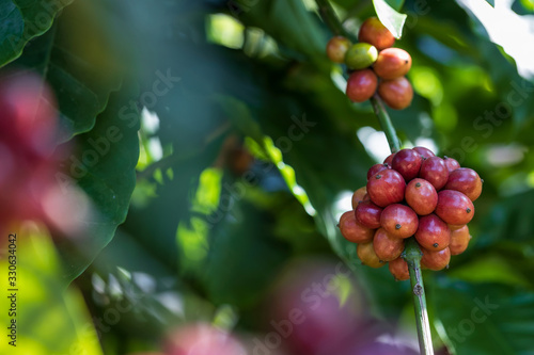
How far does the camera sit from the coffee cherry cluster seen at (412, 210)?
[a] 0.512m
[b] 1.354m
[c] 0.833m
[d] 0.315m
d
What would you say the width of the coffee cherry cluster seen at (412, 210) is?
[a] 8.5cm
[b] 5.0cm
b
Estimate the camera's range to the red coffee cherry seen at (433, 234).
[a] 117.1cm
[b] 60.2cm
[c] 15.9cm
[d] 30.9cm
d
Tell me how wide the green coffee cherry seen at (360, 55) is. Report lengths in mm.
10mm
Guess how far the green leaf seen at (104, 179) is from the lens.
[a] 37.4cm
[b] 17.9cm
a
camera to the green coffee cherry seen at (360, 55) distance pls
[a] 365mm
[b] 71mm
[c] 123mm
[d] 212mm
a
